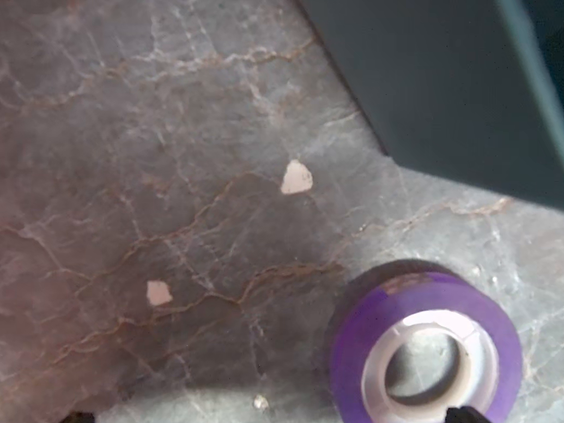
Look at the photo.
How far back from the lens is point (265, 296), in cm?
10
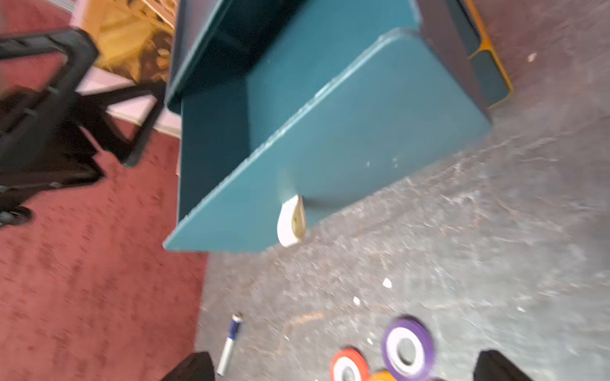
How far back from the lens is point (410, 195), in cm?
30
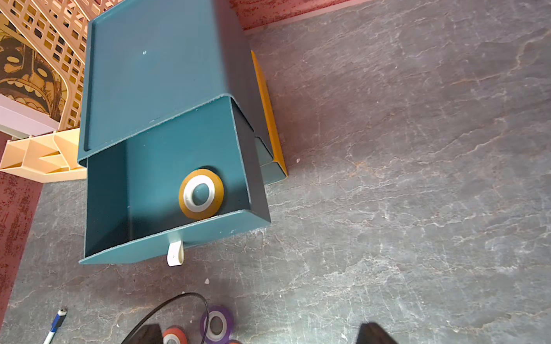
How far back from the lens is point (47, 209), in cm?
59
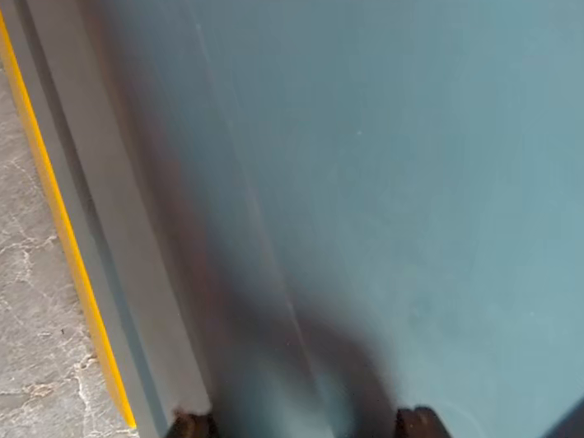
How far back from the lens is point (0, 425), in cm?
28
